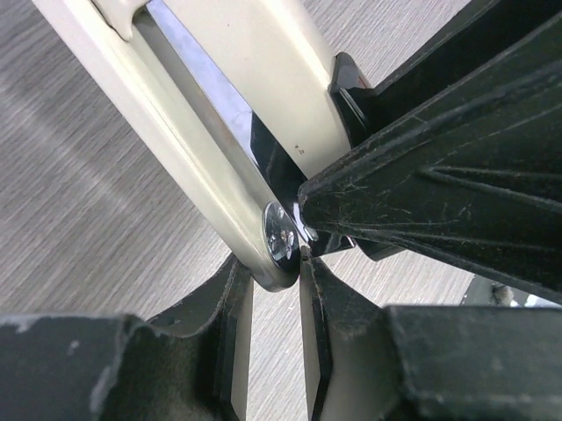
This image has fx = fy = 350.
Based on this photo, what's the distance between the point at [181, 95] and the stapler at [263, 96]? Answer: 2.5cm
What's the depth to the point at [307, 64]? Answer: 8.4cm
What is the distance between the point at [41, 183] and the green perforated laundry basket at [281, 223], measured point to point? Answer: No green perforated laundry basket in view, so I can't say.
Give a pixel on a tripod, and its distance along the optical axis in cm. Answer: I don't see a tripod.
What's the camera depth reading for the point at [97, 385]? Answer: 3.0cm
